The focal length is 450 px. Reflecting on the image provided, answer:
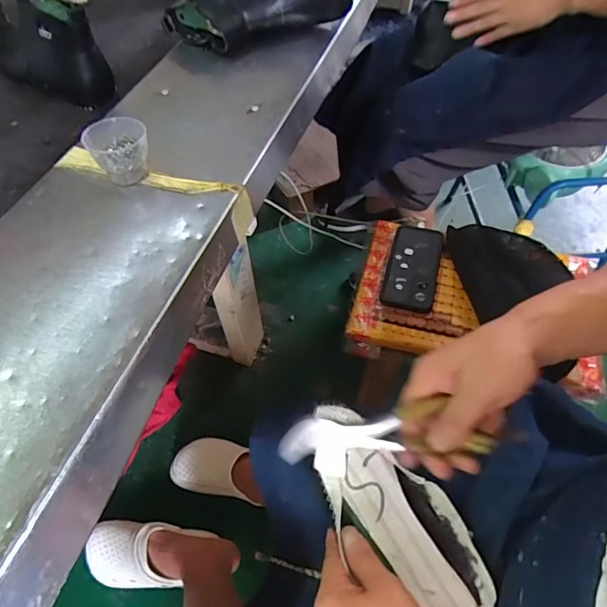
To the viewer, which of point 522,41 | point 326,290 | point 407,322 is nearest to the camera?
point 407,322

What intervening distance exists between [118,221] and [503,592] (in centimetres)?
49.0

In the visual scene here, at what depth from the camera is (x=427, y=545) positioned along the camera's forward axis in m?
0.397

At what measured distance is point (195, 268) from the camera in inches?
17.09

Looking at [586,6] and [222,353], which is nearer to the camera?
[586,6]

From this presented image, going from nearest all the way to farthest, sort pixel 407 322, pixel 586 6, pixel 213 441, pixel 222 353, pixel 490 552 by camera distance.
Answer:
1. pixel 490 552
2. pixel 407 322
3. pixel 586 6
4. pixel 213 441
5. pixel 222 353

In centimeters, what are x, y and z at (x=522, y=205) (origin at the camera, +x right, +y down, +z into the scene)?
(60.1, -26.9, 123.4)

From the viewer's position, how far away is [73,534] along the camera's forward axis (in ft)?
1.060

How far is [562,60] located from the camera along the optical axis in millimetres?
778

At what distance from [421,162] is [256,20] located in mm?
426

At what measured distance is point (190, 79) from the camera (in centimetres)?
62.7

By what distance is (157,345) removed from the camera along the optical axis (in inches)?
15.22

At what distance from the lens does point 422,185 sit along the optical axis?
3.207ft

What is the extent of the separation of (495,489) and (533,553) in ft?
0.266

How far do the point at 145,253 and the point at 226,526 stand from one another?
0.798 metres

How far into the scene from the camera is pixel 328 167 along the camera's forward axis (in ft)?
5.232

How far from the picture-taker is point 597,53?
0.753m

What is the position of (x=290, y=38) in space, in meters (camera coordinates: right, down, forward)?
(-0.020, -0.408, 0.691)

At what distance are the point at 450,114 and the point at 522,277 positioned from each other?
0.337 meters

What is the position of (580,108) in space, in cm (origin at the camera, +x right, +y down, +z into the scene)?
(48.7, -34.3, 78.9)

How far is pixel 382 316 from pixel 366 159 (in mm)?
599

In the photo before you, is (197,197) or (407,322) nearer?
(197,197)

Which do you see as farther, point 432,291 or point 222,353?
point 222,353
